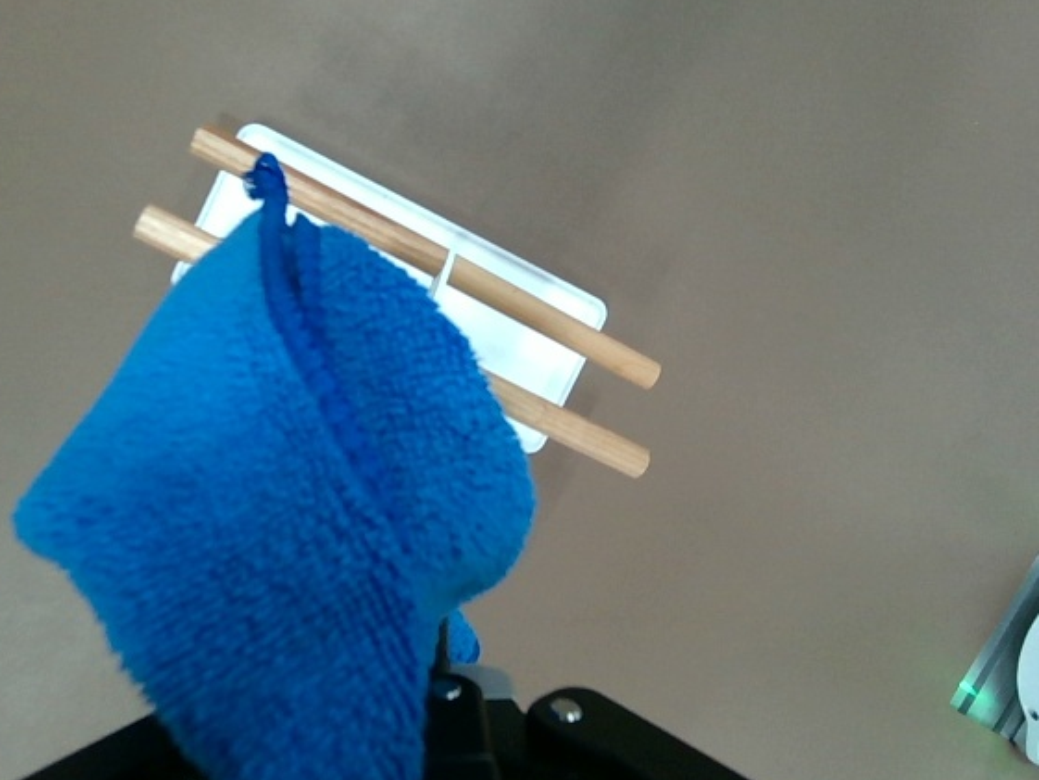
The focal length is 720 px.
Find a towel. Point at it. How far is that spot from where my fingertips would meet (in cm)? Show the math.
Where the fingertips would meet: pixel (406, 635), depth ≈ 16.4 cm
Towel: pixel (280, 506), depth ≈ 9.5 cm
Forward = object depth - fingertip depth = 9.5 - 16.4 = -6.9 cm
Right of the fingertips ≈ -1.2 cm
Down from the fingertips ≈ -4.3 cm
Total distance = √(forward² + right² + down²) = √((-6.9)² + (-1.2)² + (-4.3)²) = 8.2 cm
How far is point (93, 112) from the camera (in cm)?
38.4
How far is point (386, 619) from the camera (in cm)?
9.8
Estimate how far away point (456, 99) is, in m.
0.416
